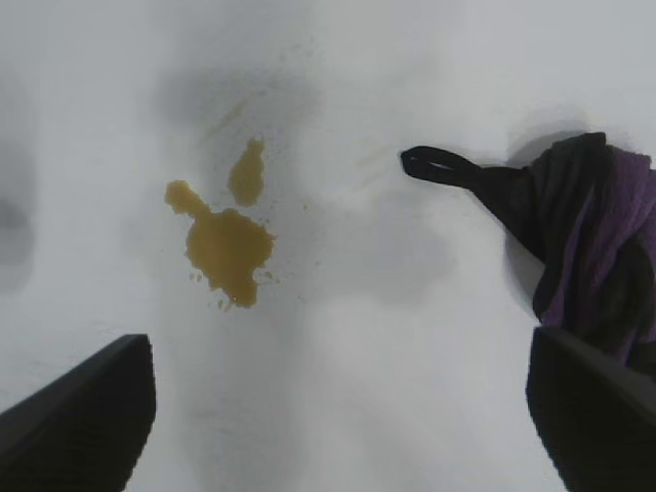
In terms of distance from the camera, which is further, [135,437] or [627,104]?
[627,104]

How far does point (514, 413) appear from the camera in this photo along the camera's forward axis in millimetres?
267

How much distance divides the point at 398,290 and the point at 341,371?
5.6 centimetres

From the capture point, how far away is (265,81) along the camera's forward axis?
317 millimetres

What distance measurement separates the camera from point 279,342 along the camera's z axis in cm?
30.9

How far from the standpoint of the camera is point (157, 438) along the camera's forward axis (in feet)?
1.092

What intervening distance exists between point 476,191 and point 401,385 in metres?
0.111

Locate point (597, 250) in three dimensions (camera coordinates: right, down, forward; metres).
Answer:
(0.114, 0.007, 0.228)

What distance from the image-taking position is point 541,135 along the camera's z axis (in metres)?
0.267

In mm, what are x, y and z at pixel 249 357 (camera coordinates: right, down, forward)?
(-49, 73, 315)

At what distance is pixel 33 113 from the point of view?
37.2cm

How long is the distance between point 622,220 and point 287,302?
6.97 inches

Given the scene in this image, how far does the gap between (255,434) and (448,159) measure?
0.193 meters

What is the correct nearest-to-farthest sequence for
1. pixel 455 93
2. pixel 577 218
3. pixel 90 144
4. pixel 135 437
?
pixel 135 437, pixel 577 218, pixel 455 93, pixel 90 144

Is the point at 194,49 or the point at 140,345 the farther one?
the point at 194,49

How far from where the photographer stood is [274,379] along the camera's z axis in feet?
1.014

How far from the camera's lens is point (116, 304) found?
346 mm

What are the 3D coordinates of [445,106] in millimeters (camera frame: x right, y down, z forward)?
(61, -69, 282)

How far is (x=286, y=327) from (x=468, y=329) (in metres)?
0.104

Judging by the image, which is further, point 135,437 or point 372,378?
point 372,378

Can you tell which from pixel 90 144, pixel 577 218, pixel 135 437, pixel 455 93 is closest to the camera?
pixel 135 437

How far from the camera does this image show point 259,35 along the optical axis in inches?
12.54

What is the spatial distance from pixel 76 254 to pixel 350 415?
212 millimetres
